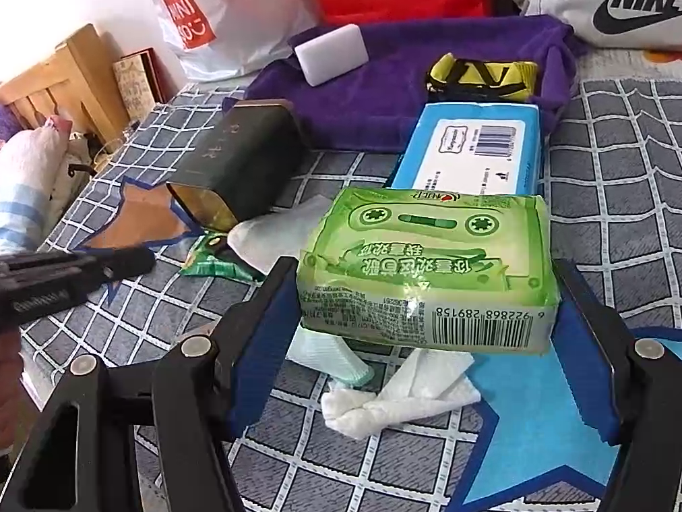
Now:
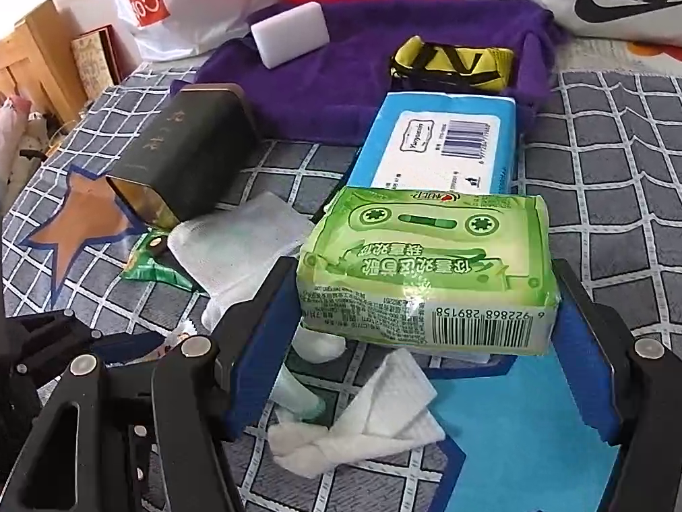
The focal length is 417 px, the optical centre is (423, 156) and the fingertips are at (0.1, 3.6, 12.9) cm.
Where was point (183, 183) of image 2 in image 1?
[240, 189]
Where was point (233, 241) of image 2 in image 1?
[288, 238]
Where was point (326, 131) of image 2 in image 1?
[370, 141]
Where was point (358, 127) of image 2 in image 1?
[400, 136]
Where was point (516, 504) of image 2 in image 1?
[544, 460]
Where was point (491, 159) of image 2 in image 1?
[518, 158]
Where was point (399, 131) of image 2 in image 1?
[437, 136]
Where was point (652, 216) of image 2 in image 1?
[664, 205]
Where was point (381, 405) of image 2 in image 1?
[424, 371]
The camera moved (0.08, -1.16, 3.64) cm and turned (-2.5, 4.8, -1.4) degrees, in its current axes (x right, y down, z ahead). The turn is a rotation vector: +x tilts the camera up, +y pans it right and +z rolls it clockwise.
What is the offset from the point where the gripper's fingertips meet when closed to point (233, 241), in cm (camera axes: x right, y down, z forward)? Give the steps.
Match in image 1: (288, 238)
Lens distortion: too large to triangulate
Estimated depth ≈ 24.3 cm
Right of the camera ≈ -12.2 cm
Down from the camera ≈ 5.4 cm
From the fingertips = (right, down, depth) - fingertips = (-12.2, 5.4, 24.3) - (0.1, 3.6, 12.9) = (-12.3, 1.8, 11.4) cm
Between the fingers? no
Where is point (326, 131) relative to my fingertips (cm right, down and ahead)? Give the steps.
Match in image 1: (370, 141)
Lens distortion: too large to triangulate
Estimated depth ≈ 32.8 cm
Right of the camera ≈ -7.8 cm
Down from the camera ≈ -2.0 cm
From the fingertips = (right, down, depth) - fingertips = (-7.8, -2.0, 32.8) - (0.1, 3.6, 12.9) = (-7.9, -5.6, 19.9) cm
Between the fingers? no
